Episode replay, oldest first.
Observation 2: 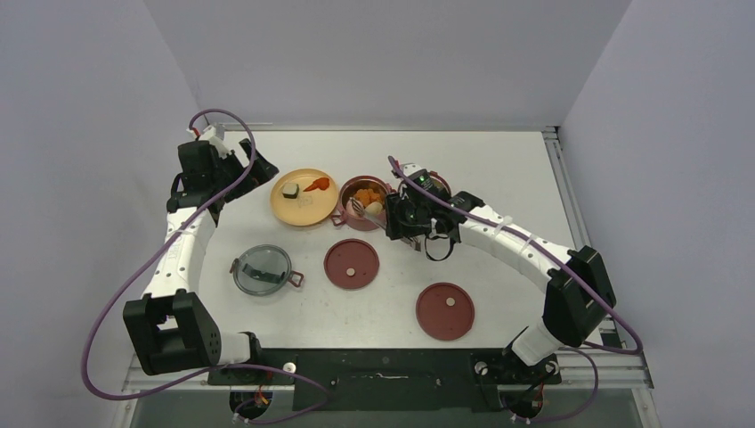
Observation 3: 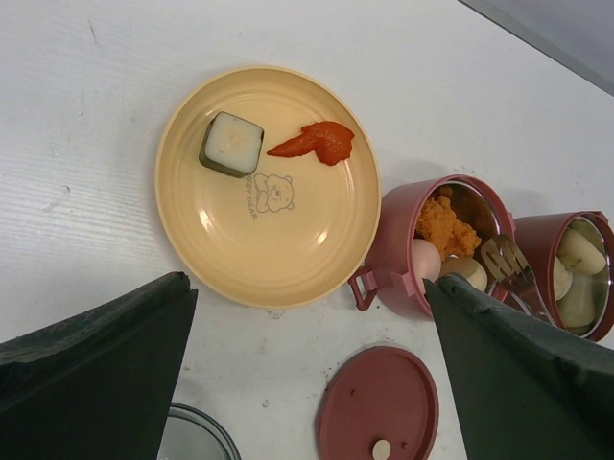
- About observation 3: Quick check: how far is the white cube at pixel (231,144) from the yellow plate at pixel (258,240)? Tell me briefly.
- About 0.08 m.
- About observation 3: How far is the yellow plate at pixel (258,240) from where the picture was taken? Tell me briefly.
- Its depth is about 0.35 m.
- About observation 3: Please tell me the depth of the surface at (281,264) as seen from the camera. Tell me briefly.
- Looks like 0.36 m.
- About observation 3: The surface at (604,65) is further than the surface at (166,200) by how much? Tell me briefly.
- The gap is 0.32 m.
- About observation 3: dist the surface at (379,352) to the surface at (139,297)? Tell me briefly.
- Looks like 0.33 m.
